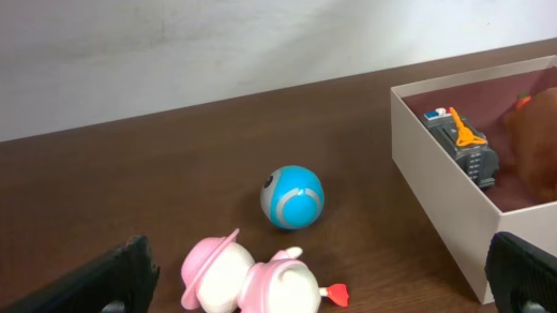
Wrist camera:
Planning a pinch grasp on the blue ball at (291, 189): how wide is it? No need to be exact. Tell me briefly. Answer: Somewhere near 56 mm.
